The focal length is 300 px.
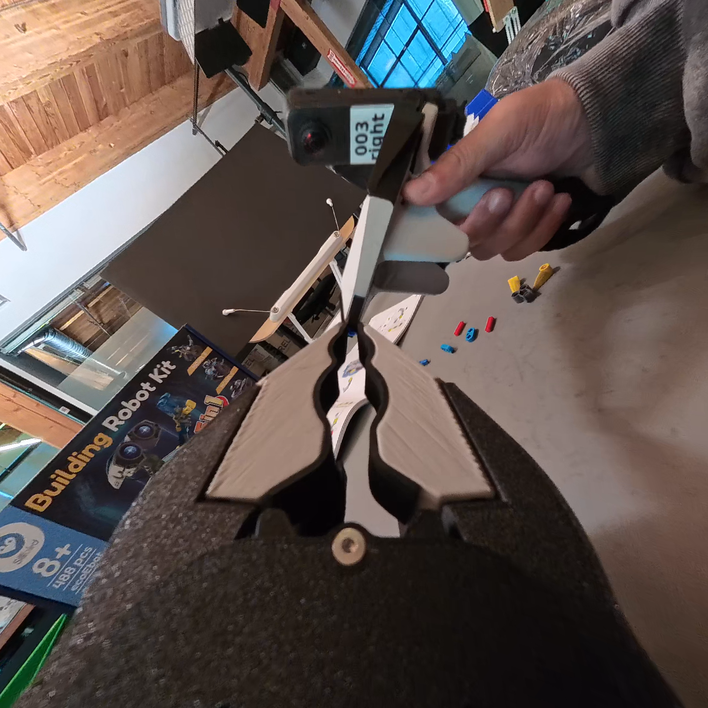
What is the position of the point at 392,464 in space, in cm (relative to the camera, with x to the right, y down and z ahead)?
(0.9, 2.6, 7.0)

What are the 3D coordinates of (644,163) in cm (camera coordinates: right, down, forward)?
(16.5, -10.8, 16.9)

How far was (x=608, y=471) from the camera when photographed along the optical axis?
0.130 meters

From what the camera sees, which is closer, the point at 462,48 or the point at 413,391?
the point at 413,391

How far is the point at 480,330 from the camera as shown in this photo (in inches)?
10.48

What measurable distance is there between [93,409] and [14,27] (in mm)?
3124

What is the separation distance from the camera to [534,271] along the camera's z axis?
10.24 inches

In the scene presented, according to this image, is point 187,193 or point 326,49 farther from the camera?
point 326,49

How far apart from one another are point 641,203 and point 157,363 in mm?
521

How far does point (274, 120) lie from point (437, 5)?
20.832ft

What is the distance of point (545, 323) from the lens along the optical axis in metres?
0.212

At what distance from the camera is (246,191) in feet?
1.922

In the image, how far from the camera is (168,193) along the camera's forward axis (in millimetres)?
3644

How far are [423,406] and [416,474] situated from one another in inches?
0.91

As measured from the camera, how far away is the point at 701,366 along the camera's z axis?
5.05 inches

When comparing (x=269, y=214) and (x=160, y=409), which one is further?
(x=269, y=214)

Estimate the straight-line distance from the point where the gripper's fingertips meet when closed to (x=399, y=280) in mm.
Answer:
52

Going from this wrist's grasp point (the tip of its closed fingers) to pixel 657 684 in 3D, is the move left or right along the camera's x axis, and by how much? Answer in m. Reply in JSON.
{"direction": "right", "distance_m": 0.042}

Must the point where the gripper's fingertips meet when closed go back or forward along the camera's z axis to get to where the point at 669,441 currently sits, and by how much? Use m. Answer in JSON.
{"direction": "back", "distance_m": 0.032}

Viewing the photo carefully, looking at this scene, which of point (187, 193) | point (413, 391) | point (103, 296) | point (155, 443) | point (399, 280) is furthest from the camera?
point (103, 296)

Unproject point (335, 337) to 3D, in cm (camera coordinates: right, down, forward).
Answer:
(-0.7, -0.6, 11.8)

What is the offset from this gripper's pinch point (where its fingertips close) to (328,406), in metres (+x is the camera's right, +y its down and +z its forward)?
(-0.009, 0.033, -0.049)

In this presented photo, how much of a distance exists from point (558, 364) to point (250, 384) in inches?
16.16

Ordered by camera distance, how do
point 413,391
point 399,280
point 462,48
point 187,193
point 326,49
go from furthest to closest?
point 462,48 > point 326,49 > point 187,193 > point 399,280 > point 413,391

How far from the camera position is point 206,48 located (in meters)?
0.695

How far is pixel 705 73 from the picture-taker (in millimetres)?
128

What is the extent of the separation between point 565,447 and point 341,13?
6.590 meters
